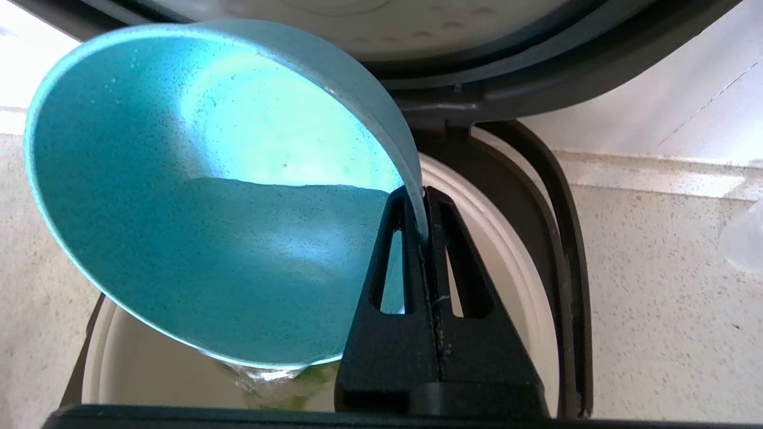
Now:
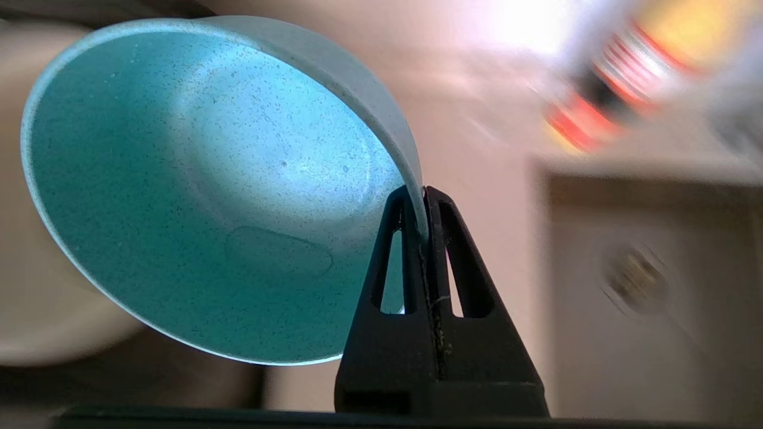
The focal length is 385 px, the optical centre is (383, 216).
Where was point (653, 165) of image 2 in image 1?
out of view
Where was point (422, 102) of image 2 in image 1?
[673, 187]
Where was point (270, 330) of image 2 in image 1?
moved
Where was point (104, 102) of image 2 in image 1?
moved
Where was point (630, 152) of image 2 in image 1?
out of view
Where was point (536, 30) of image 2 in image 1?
out of view
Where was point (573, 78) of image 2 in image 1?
out of view
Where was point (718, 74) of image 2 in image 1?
out of view
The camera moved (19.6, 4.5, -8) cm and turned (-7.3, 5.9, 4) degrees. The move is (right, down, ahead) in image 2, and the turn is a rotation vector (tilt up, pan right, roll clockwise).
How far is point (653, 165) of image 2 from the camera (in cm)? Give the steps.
Match in image 1: out of view, so can't triangulate
Estimated depth ≈ 45.7 cm
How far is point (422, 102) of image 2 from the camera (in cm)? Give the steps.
Match in image 1: (673, 187)
Lens distortion: small
Corrected for the turn = (673, 187) rotated by (7.3, -5.9, -4) degrees = (616, 123)
Parallax in x = 616 - 422 = 194 px
Pixels from centre = 616 - 383 = 233 px
Depth = (focal length · move right - pixels from centre · move ahead) / parallax = (385 · 19.6 - 233 · (-8)) / 194 = (7546 - (-1864)) / 194 = 9410 / 194 = 48.5 cm
